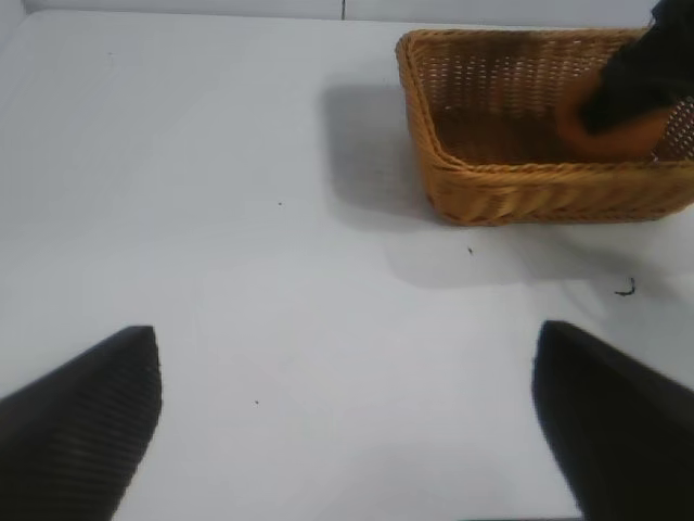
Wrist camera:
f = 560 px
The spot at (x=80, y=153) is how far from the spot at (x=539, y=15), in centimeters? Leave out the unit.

55.8

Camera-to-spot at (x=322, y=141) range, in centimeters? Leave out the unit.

54.4

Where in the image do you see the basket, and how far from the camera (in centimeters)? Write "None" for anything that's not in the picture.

(x=519, y=195), 43.0 centimeters

